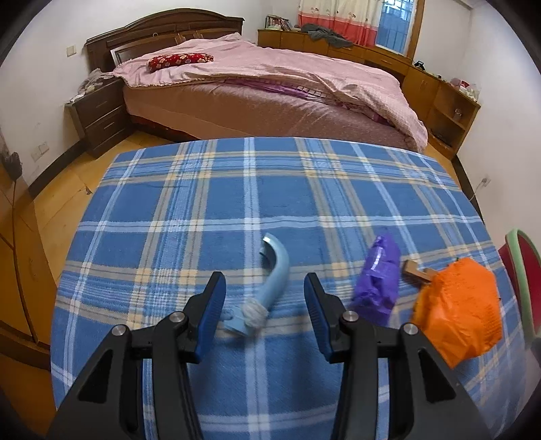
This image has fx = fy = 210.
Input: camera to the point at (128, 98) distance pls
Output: around 102.7 cm
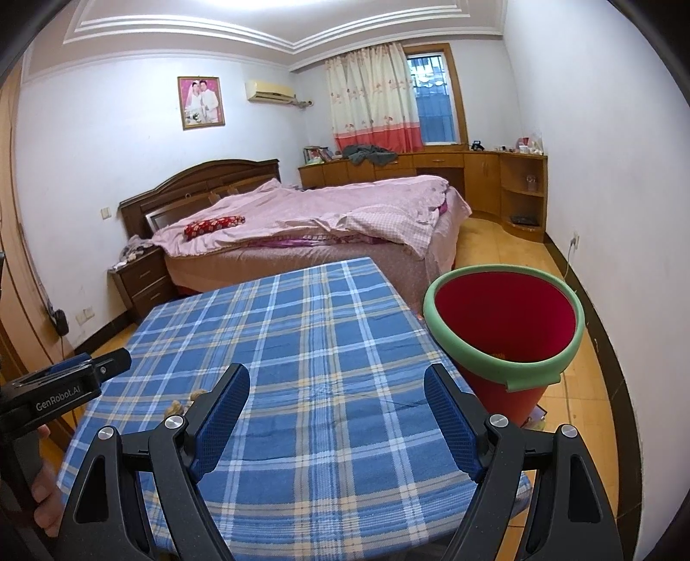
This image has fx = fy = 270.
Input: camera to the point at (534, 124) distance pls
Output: around 163.7 cm
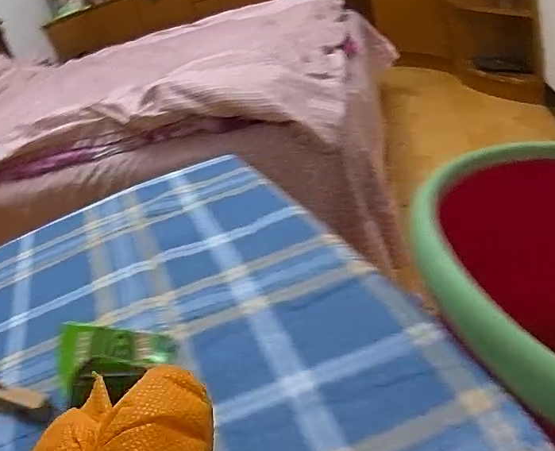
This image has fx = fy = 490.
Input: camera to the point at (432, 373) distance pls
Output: around 20.7 cm
